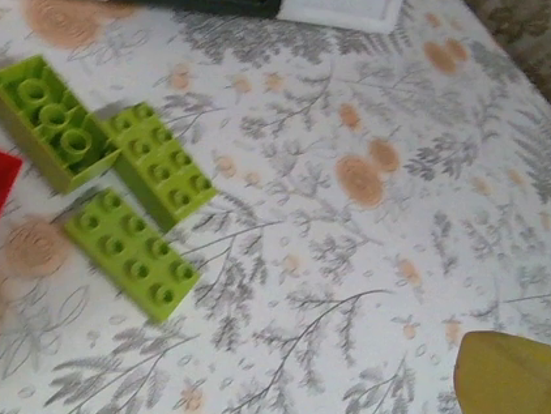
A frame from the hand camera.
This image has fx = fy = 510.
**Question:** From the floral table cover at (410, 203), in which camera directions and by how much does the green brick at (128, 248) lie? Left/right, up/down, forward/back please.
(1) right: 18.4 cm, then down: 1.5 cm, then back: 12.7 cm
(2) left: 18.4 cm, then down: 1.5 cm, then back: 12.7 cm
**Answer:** 2

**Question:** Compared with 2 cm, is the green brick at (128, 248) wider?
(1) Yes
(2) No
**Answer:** 1

